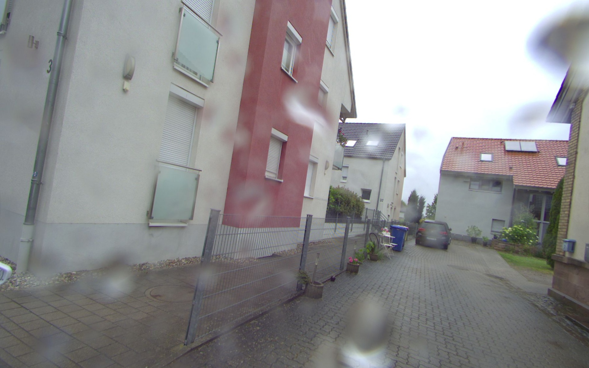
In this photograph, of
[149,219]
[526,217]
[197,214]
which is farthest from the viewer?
[526,217]

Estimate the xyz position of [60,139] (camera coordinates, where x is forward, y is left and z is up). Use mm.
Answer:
(4184, 3248, 705)

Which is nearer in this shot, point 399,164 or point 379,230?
point 379,230

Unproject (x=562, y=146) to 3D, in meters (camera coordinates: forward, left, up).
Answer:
(26.90, -23.68, 3.96)

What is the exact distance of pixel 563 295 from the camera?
25.9ft

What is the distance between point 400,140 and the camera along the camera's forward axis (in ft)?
93.2

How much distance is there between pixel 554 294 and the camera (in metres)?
8.29

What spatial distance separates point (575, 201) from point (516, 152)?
76.1 feet

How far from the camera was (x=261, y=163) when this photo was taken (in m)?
7.61

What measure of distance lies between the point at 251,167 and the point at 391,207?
2349 cm

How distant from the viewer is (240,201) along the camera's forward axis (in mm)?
7167

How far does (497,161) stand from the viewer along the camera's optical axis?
86.7 ft

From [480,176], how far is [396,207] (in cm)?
804

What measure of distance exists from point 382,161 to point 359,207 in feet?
25.9

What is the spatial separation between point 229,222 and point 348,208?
10.3 meters

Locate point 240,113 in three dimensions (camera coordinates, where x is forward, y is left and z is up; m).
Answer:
(7.39, 1.35, 1.85)

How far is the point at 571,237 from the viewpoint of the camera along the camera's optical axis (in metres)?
8.02

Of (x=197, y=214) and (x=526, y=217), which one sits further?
(x=526, y=217)

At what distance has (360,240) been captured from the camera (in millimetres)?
8936

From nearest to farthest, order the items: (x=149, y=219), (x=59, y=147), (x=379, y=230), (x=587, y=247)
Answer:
1. (x=59, y=147)
2. (x=149, y=219)
3. (x=587, y=247)
4. (x=379, y=230)

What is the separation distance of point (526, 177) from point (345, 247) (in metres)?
23.8

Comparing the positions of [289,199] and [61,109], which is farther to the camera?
[289,199]

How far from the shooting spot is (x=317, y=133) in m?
11.7
